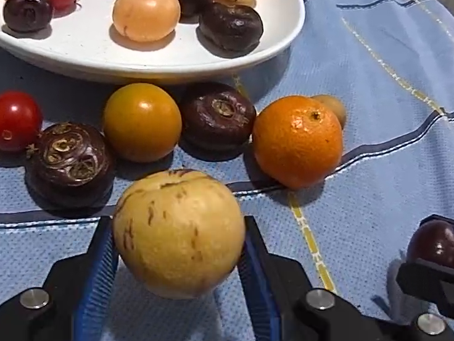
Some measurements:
**Question:** Which object has the greater depth, the red tomato located at (12, 124) or the pale yellow fruit located at (179, 227)? Answer in a sentence.
**Answer:** The red tomato is further.

**Question:** Could you tell me the width of the pale yellow fruit located at (179, 227)? Tell me briefly.
**Answer:** Just about 35 mm.

**Question:** What is the direct line distance between the red tomato located at (12, 124) and the pale yellow fruit located at (179, 227)? Tell me briefly.
**Answer:** Best guess: 108 mm.

